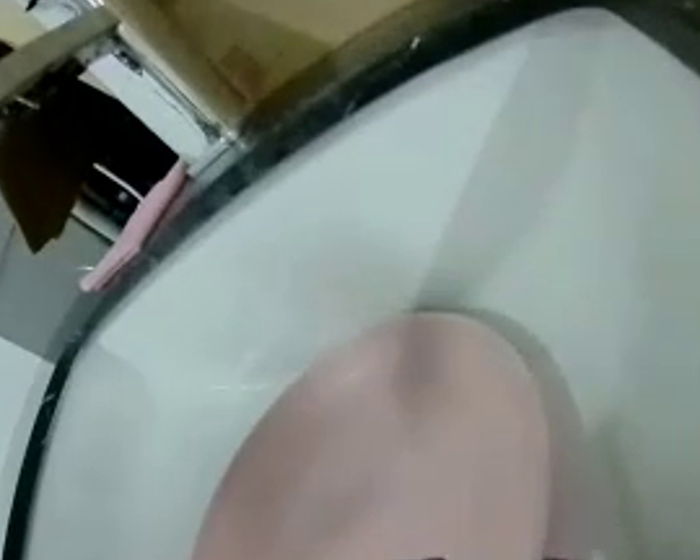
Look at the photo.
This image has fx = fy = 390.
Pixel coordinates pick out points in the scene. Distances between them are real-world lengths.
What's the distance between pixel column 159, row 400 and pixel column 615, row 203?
They're about 40.3cm apart.

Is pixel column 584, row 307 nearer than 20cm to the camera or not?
yes

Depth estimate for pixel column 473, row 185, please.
Somewhere near 18.5cm.

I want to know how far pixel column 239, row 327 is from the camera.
29.4cm, roughly.

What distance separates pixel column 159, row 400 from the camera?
Pixel column 159, row 400 sits about 37.5cm away.

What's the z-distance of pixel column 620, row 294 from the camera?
Somewhere near 13.8cm.

